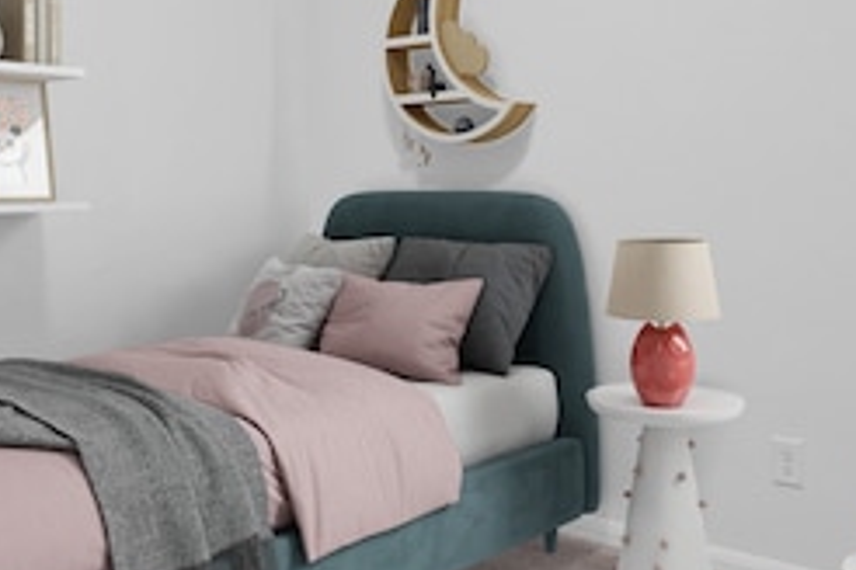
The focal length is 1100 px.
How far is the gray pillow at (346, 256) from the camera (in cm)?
374.4
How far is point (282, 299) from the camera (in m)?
3.48
